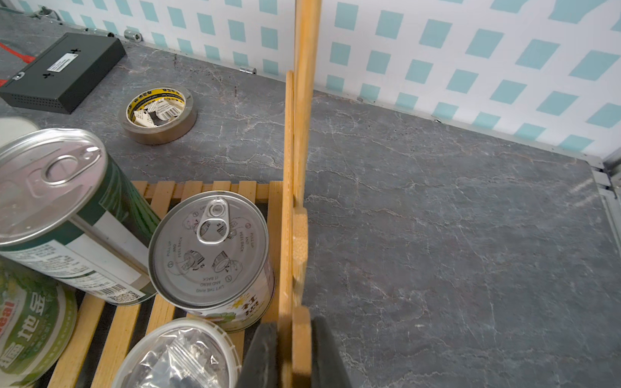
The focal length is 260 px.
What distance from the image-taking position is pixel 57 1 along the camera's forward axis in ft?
1.59

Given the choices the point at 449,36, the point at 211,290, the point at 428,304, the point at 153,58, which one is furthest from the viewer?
the point at 153,58

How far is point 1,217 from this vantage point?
118mm

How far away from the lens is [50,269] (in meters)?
0.14

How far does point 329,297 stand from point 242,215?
12.9cm

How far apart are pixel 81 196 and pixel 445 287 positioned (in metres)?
0.30

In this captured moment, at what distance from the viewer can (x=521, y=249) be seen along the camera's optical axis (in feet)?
0.97

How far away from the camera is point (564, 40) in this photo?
335 mm

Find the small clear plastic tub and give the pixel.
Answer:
(172,375)

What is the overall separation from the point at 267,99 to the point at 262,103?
0.01 meters

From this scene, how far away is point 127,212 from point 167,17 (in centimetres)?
44.7

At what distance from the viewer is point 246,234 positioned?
16.3 centimetres

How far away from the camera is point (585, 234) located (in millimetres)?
312

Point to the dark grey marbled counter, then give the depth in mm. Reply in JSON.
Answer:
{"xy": [445, 252], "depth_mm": 285}

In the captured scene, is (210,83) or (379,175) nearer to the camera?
(379,175)

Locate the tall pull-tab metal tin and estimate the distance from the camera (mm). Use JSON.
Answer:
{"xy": [30, 189], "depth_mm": 128}

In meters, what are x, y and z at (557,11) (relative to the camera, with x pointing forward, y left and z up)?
(0.318, -0.282, 0.194)

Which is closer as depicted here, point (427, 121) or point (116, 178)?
point (116, 178)

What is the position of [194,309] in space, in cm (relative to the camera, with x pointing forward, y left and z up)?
(13.7, 6.5, -6.0)

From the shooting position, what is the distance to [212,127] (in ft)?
1.19
